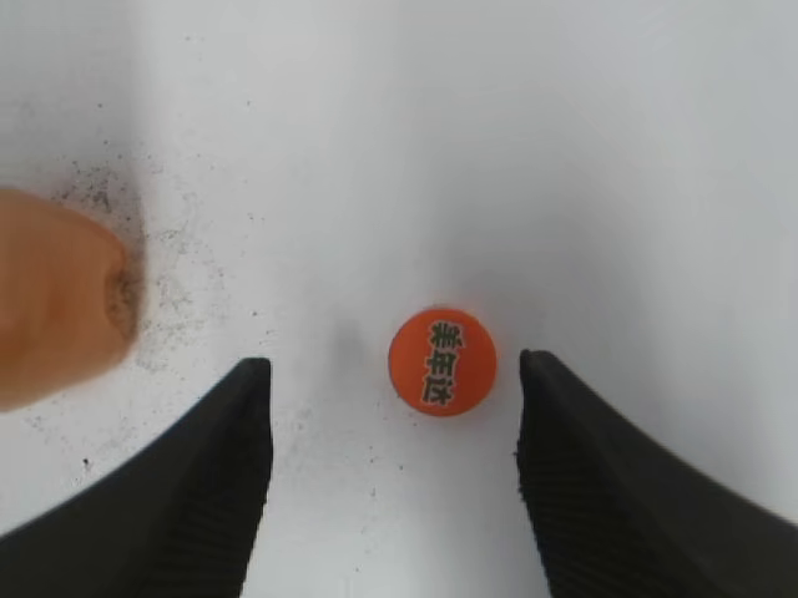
Say whether the orange-filled bottle located at x=67, y=324 is less than 200 millimeters from the pincer tips. Yes or no?
Yes

Could you tell me how far to the left or right the orange cap located at x=442, y=358 is from the fingers? (Unit: mm) Digits only. Positive means right.
12

Forward gap along the approach axis between gripper tips and the orange cap located at x=442, y=358? (Unit: mm) Digits only.
33

